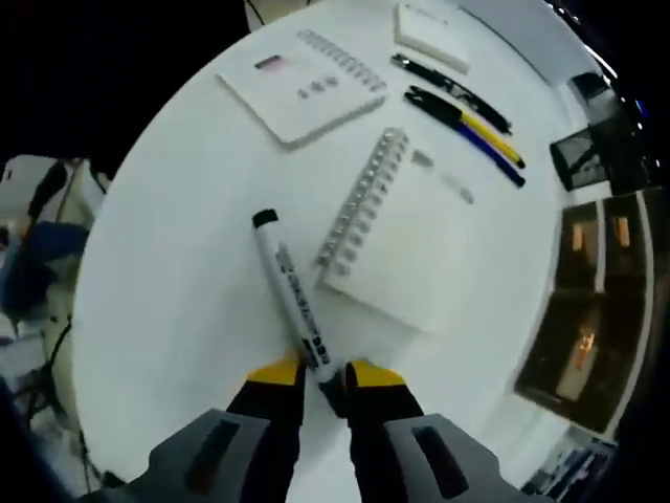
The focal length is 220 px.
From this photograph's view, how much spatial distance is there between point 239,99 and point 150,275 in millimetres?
136

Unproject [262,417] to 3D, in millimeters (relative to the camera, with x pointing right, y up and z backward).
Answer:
(-23, -56, -61)

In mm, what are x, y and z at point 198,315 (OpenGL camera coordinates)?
(-78, -34, -114)

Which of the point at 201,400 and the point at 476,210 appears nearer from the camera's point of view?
the point at 201,400

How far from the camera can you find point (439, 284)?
0.12 m

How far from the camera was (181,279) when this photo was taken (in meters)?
0.11

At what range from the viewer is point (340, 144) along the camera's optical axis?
12.6 centimetres

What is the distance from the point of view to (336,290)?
122 millimetres

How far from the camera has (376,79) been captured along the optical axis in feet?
0.40

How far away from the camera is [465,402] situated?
13.2 cm

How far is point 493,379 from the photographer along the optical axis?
0.14 m

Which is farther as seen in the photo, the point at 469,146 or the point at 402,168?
the point at 469,146

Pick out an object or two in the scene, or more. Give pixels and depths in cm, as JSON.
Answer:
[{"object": "marker", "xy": [291, 299], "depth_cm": 11.5}, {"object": "worktop", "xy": [178, 262], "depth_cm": 11.3}, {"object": "spiral notebook", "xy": [414, 225], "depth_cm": 11.9}]

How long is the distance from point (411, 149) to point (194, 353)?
0.19 metres

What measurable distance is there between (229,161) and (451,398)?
233mm

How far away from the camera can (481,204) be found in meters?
0.14

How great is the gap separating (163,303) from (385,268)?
0.14m

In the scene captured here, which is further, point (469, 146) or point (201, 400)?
point (469, 146)
